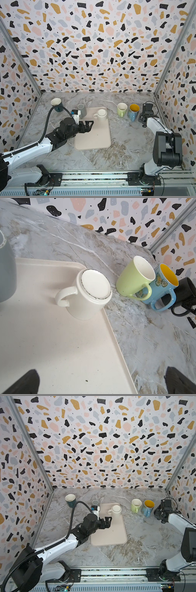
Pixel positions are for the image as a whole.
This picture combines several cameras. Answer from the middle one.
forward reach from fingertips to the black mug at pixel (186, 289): 32.3 cm
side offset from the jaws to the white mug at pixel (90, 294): 2.3 cm to the left
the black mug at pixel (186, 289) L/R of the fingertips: right
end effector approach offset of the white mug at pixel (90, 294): 15.6 cm
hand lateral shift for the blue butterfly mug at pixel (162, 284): 17.6 cm to the right
